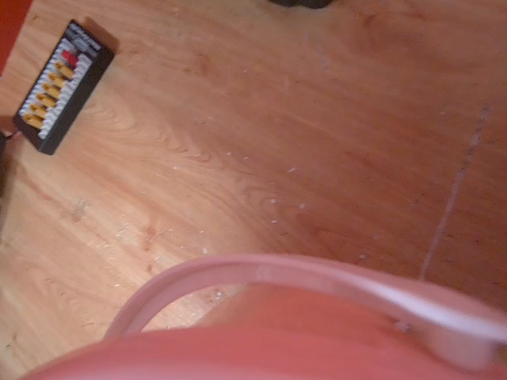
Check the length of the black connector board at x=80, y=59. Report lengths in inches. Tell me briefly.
Taking its longest dimension, the black connector board at x=80, y=59 measures about 5.7 inches.

